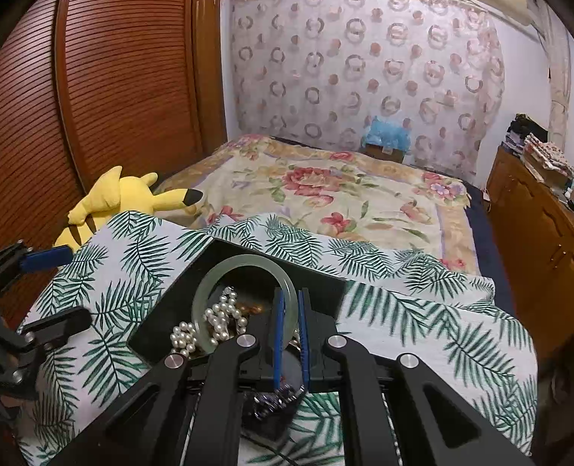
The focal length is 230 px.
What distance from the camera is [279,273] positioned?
13.3cm

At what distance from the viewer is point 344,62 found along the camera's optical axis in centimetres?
140.3

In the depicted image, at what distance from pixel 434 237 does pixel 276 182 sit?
68.7 cm

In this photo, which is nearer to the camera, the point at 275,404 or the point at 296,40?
the point at 275,404

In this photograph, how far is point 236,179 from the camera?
1.01m

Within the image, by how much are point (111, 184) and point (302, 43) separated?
5.779 feet

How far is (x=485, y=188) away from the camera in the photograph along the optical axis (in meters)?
1.43

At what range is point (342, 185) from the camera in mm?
973

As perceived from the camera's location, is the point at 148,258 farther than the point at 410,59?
No

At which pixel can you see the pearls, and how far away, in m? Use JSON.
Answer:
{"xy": [217, 320], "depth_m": 0.172}

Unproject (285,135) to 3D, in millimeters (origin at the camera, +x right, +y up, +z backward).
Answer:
(-20, 893, -2006)

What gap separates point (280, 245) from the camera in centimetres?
62.3

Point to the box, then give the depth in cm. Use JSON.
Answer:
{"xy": [322, 282], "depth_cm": 17.7}

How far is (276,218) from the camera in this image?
714mm

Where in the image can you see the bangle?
[224,271]

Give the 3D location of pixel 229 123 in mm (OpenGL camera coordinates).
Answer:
(-584, 1117, -2130)

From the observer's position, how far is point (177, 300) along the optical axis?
17.6 centimetres

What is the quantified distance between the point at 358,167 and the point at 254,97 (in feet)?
4.47

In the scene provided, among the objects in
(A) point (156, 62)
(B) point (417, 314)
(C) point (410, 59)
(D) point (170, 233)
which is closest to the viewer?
(B) point (417, 314)

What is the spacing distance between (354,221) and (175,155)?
3.092 ft
